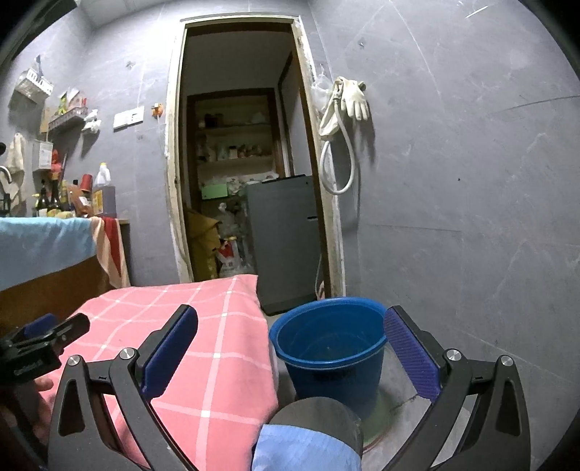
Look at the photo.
- From where the camera stands, is the surface at <310, 244> or the surface at <191, 299> closer? Answer in JSON.
- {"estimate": "surface at <191, 299>"}
- What's the z-distance of the blue bucket near <330, 344> from the camera (cm)? Answer in JSON.
- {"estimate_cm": 57.5}
- Work out how far the surface at <305, 345> is from the camera's viewpoint. (in cm) Answer in JSON.
- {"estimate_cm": 55.5}
- Camera-wise, the surface at <318, 181> or the surface at <253, 67>, which is closer? Answer in JSON.
- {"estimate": "surface at <318, 181>"}
- How far back from the lens is the surface at <371, 236> (cm)? Answer in JSON.
- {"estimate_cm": 95.0}
- At what distance from the camera does the surface at <357, 385> appear (cm)? Answer in JSON.
- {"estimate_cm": 35.0}
